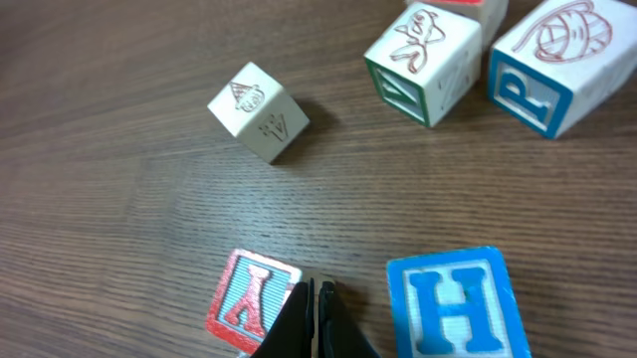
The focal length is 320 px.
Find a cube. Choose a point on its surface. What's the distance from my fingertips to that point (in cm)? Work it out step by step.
Where the fingertips would meet: at (314, 297), depth ≈ 9.5 cm
Cube: at (423, 56), depth ≈ 11.4 cm
Forward = object depth - fingertip depth = 11.4 - 9.5 = 1.9 cm
Right of the fingertips ≈ 3.8 cm
Down from the fingertips ≈ -7.8 cm
Straight-line distance = √(forward² + right² + down²) = √(1.9² + 3.8² + (-7.8)²) = 8.9 cm
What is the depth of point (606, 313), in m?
0.092
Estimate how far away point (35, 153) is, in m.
0.272
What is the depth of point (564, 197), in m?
0.106
